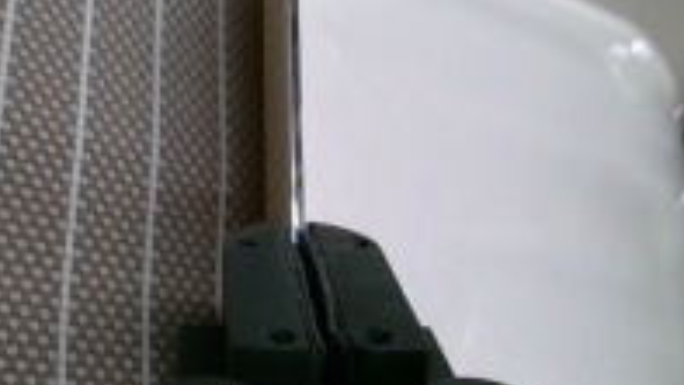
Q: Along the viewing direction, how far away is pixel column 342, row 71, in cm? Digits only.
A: 15.4
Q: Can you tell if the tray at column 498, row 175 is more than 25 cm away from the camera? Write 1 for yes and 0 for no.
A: 0
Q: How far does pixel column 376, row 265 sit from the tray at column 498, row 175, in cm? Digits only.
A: 9.0
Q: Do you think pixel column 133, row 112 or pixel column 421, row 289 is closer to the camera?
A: pixel column 133, row 112
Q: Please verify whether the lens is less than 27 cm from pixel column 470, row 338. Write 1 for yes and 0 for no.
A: 1
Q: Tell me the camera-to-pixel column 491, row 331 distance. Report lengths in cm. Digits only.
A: 15.5
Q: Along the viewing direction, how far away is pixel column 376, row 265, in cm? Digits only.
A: 9.2
